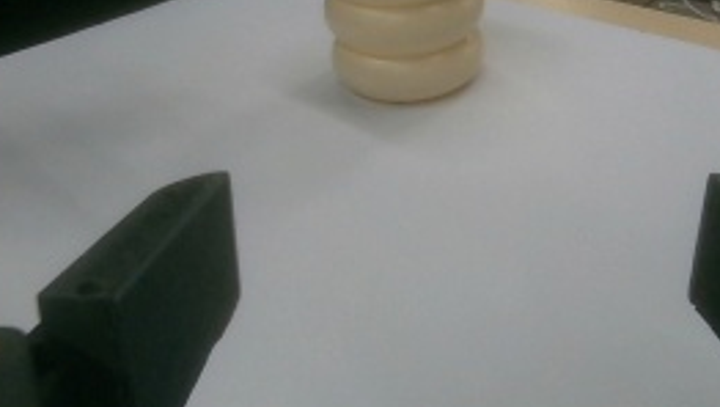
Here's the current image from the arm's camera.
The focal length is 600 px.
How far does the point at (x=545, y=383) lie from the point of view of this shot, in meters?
0.219 meters.
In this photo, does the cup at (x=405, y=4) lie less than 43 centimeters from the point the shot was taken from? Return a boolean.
True
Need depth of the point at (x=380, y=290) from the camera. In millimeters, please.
265 millimeters.
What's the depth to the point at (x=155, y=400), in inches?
3.0 inches.
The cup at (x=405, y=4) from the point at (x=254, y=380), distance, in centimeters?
21.9 centimeters.
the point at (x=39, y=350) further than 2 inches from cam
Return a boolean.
True
